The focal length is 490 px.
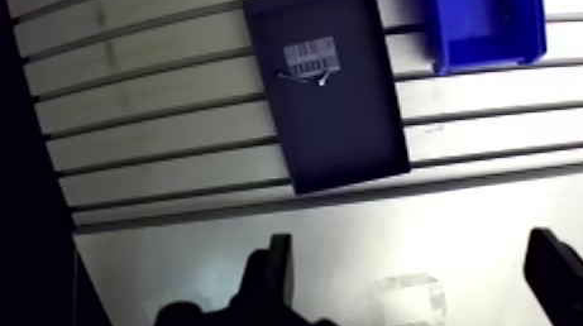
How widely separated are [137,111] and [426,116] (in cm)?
32.0

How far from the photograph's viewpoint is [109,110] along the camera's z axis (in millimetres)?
529

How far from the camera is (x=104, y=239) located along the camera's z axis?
583mm

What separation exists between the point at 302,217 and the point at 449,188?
0.552ft

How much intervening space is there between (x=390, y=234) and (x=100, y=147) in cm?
35.6

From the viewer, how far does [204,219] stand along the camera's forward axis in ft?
1.841

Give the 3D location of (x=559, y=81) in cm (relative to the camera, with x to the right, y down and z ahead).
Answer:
(29.3, -9.3, 47.1)

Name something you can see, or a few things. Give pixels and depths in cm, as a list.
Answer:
- blue bin (484, 57): 44.2 cm
- white label (309, 51): 48.1 cm
- tabletop (490, 223): 53.0 cm
- dark tray (343, 134): 51.1 cm

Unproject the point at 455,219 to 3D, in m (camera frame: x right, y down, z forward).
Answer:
(0.188, 0.064, 0.531)

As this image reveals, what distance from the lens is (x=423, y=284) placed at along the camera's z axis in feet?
1.860

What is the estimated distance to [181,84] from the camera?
0.512 m

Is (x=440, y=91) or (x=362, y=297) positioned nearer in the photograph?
(x=440, y=91)

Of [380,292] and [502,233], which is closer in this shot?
[502,233]

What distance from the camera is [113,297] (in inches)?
24.30

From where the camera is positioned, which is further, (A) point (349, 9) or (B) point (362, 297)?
(B) point (362, 297)

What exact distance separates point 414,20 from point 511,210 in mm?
245

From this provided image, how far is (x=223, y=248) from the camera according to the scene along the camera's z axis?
0.573 m

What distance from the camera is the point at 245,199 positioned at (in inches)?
21.96
